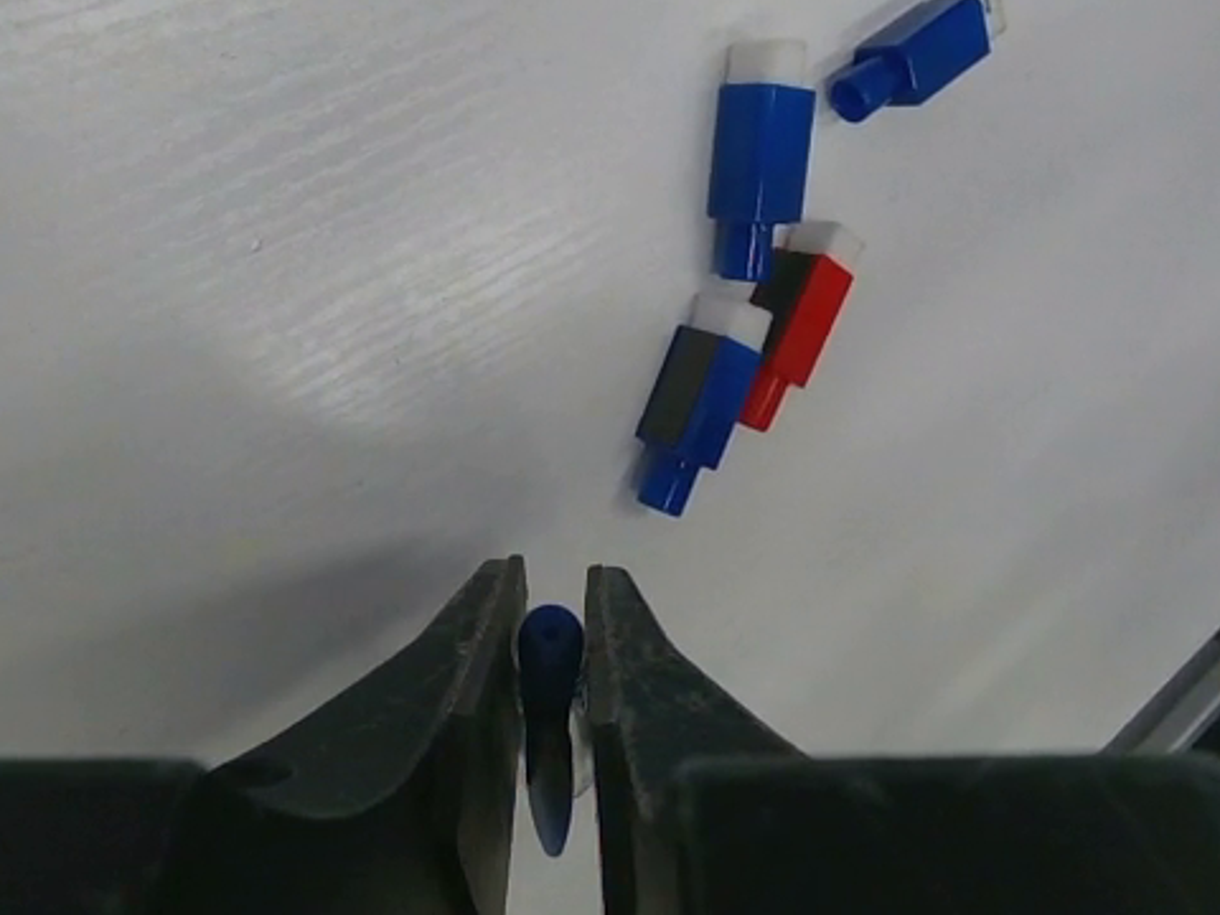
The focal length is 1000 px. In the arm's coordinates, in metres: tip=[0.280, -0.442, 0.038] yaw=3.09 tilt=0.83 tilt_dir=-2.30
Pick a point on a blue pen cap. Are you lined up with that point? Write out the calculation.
Blue pen cap: pixel (550, 690)
Spot straight below the gripper: (481, 536)
Offset right in the image ≈ -0.014 m, after correcting for the viewing angle (in raw pixels, the point is right of the landing spot)
Offset up in the image ≈ -0.005 m
Image right, in the arm's axes = (cos(yaw), sin(yaw)) = (cos(3.09), sin(3.09)) = (-0.999, 0.052)
Image up, in the arm's axes = (-sin(yaw), cos(yaw)) = (-0.052, -0.999)
Move = offset right × image right + offset up × image up = -0.014 × (-0.999, 0.052) + (-0.005) × (-0.052, -0.999) = (0.014, 0.004) m
Target = tip + move = (0.280, -0.442) + (0.014, 0.004) = (0.294, -0.438) m
Distance to move = √(0.014² + 0.004²) = 0.015 m
Lined up (within 0.02 m)? 0.015 < 0.02, so yes
